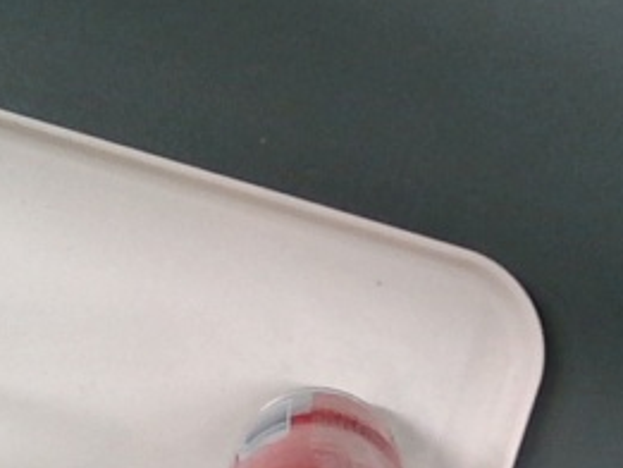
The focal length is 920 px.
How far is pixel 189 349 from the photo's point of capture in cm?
31.4

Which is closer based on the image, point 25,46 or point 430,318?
point 430,318

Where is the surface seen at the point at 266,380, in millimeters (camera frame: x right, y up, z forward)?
(-15, -50, 310)

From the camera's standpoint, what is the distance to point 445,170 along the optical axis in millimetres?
312

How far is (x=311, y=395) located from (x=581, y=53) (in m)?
0.144

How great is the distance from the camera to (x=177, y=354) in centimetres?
31.4

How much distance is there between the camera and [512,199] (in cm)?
30.9

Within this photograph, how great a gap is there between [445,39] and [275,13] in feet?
0.188

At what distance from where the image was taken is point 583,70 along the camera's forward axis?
0.310m

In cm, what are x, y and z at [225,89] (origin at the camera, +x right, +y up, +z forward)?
(-2.9, 4.8, 32.1)

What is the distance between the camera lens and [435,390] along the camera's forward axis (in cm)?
30.4

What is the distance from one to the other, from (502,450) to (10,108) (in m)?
0.204

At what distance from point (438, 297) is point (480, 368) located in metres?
0.028

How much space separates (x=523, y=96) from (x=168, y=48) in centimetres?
12.1

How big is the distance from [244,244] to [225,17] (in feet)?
0.251

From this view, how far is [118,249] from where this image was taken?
31.9 cm

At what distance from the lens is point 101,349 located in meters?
0.316

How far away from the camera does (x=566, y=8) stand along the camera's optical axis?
312 millimetres

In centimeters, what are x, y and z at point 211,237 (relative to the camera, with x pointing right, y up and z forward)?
(-3.4, -0.2, 31.6)
